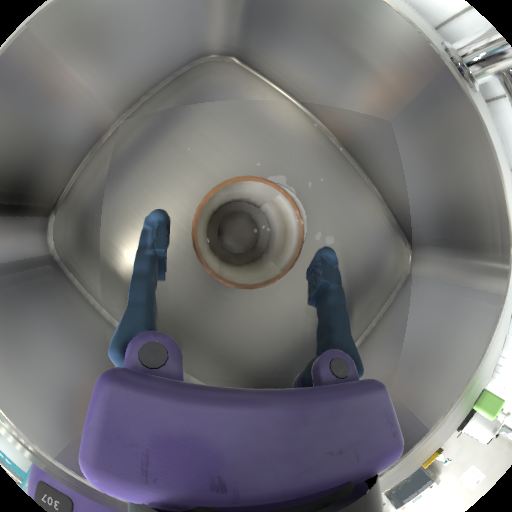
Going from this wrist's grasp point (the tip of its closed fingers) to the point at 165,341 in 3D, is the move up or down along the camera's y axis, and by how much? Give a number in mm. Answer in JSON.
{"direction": "down", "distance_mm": 34}

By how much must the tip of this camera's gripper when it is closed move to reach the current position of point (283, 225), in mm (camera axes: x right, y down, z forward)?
(30, -16, 18)

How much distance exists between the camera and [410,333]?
0.191m

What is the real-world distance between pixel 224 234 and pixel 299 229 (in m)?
0.089

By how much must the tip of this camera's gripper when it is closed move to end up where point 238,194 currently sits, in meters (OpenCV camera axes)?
(-0.006, -0.041, 0.017)

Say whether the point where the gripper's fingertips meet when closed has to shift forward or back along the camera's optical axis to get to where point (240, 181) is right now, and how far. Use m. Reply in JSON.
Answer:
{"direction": "back", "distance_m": 0.019}

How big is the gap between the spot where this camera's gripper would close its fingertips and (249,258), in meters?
0.058

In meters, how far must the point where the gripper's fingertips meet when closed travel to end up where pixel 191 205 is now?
0.088

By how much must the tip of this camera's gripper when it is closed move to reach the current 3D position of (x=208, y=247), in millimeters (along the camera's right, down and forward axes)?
(-31, 1, 25)

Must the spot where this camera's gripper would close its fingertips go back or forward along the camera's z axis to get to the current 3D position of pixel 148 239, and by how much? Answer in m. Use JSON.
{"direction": "back", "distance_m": 0.041}

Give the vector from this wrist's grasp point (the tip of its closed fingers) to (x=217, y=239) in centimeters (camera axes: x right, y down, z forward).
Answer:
(-2.9, -0.8, 5.4)

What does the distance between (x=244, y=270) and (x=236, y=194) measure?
6.1cm

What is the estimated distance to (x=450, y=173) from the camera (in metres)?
0.116

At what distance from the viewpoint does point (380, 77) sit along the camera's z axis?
0.321 ft

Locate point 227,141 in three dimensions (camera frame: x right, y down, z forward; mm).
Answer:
(-30, -121, 186)

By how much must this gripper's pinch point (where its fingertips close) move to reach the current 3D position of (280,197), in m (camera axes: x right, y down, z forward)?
(0.025, -0.031, -0.006)

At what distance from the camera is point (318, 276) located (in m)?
0.119

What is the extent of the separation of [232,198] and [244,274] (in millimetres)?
65

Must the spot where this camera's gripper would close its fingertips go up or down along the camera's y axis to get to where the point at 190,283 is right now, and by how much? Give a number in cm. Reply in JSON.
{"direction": "down", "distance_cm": 3.6}

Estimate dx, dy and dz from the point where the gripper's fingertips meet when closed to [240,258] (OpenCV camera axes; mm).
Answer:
(-7, 10, 57)
